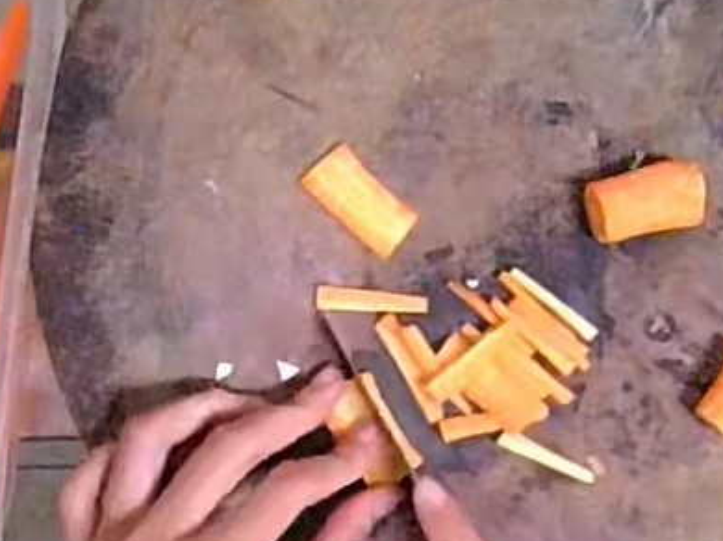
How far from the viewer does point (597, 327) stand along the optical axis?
358mm

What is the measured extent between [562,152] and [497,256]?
4.2cm

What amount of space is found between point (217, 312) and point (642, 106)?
16.0cm

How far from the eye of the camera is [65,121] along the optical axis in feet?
1.15

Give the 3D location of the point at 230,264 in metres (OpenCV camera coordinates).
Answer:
(-0.044, -0.002, 0.353)

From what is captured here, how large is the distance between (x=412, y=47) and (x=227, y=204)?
8.3cm

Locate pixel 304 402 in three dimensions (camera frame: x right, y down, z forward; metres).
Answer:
(-0.018, 0.043, 0.340)

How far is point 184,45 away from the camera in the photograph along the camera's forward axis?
1.161ft

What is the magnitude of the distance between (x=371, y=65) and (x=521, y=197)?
0.222ft

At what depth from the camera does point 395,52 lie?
36.0 cm

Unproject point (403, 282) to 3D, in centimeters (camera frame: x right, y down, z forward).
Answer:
(1.4, 0.4, 35.5)

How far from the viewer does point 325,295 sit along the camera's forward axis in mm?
352

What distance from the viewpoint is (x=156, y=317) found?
349mm

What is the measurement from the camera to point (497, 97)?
14.20 inches

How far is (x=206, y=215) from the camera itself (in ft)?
1.16

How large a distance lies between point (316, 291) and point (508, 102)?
0.09 meters

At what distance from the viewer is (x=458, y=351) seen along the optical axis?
13.84 inches

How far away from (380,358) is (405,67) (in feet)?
0.32
